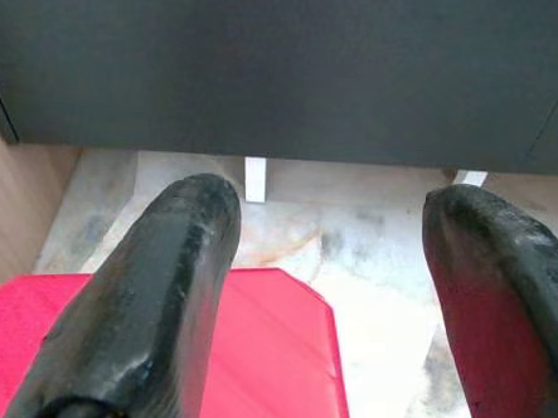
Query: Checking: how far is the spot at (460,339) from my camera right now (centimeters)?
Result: Approx. 8.2 centimeters.
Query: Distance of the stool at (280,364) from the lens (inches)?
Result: Approx. 13.4 inches.
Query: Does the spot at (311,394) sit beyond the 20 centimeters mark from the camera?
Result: Yes.
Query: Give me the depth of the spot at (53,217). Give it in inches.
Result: Approx. 37.7 inches.
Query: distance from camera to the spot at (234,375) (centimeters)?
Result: Approx. 33.3 centimeters.
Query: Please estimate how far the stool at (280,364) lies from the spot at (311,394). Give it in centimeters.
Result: Approx. 2.9 centimeters.
